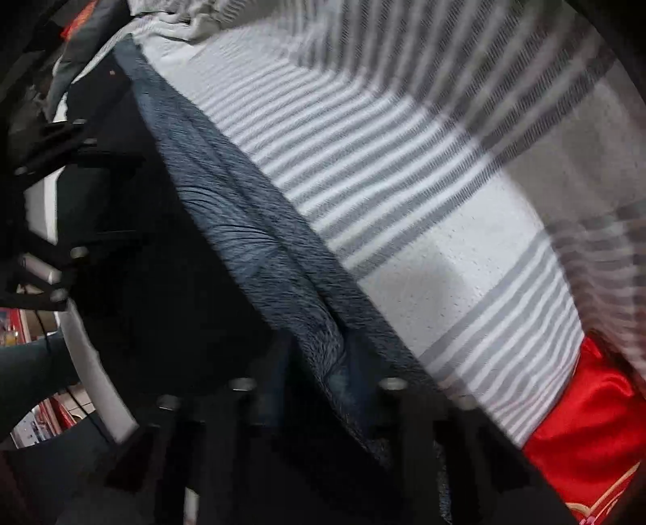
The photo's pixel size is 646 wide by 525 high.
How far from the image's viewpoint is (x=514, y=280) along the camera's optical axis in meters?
0.132

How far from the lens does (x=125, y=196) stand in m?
0.158

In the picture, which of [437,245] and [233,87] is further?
[233,87]

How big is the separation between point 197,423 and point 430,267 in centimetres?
14.4

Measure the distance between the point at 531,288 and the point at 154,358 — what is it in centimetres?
28.4

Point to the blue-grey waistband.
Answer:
[259,250]

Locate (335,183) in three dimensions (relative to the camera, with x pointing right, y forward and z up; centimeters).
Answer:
(1.2, 15.5, 6.0)

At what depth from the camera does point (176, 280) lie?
0.155 m

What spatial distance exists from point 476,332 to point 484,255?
5.1cm

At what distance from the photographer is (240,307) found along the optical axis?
0.150 meters

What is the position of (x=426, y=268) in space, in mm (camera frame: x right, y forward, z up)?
(67, 143, 4)

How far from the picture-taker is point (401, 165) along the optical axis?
0.479 feet

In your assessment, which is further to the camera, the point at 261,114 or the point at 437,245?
the point at 261,114

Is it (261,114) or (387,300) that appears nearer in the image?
(387,300)

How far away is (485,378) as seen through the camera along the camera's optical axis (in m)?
0.131

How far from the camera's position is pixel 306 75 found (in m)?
0.152

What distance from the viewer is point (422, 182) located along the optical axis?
0.471 ft

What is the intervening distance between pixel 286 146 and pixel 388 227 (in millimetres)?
94
